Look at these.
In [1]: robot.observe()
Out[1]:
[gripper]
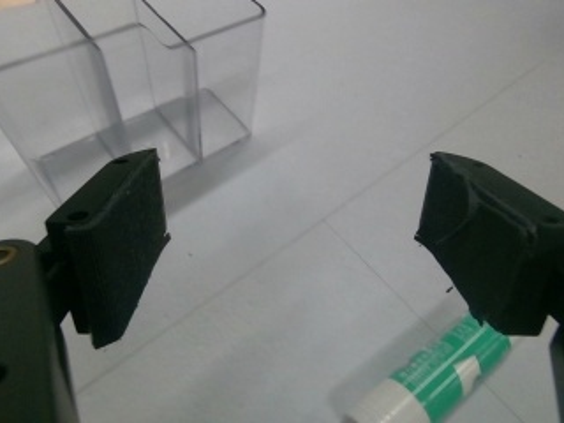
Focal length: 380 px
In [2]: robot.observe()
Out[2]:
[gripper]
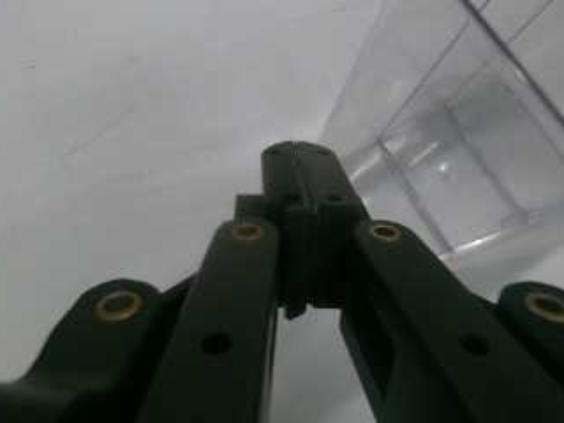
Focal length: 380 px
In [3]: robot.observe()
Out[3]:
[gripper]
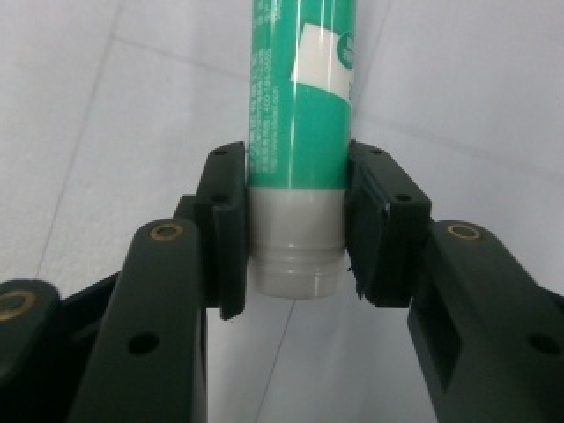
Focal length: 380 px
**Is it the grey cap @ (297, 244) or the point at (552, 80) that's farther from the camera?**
My answer is the point at (552, 80).

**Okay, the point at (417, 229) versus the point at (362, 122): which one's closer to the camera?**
The point at (417, 229) is in front.

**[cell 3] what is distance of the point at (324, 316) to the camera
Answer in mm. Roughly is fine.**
Approximately 138 millimeters.

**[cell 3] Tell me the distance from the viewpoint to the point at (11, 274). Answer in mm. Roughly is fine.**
I'd estimate 137 millimeters.

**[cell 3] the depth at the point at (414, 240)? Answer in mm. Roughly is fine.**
Somewhere near 77 millimeters.

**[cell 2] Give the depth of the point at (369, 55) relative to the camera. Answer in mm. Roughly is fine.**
The depth is 187 millimeters.

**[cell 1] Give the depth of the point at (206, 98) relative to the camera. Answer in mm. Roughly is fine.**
Roughly 202 millimeters from the viewpoint.

